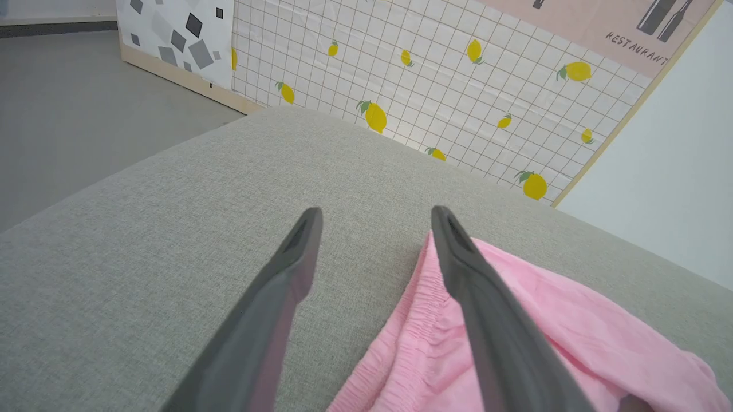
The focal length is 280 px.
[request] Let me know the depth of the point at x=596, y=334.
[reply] ~23.8 centimeters
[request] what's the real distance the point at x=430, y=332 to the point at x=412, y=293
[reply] ~3.6 centimeters
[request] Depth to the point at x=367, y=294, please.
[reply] ~22.1 centimeters
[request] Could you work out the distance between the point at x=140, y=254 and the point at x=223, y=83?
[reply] ~107.4 centimeters
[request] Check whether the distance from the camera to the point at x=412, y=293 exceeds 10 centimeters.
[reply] yes
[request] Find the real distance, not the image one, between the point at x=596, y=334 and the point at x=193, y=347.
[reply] ~31.6 centimeters
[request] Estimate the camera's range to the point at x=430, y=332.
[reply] ~20.0 centimeters
